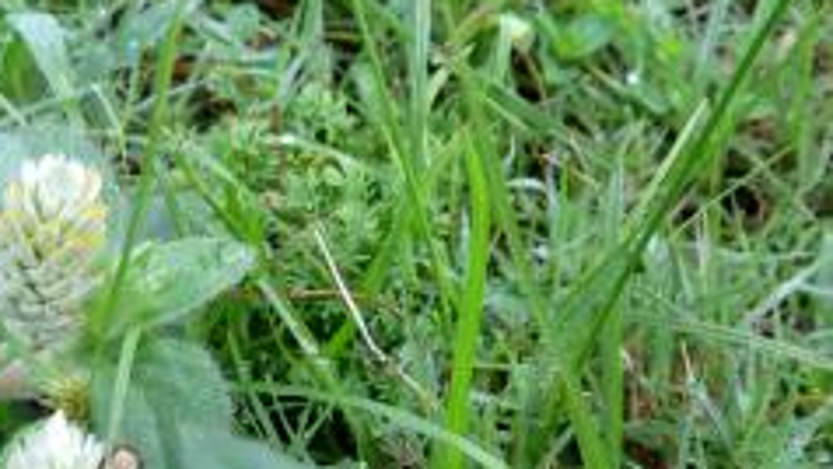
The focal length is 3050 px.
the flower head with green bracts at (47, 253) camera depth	13.4 inches
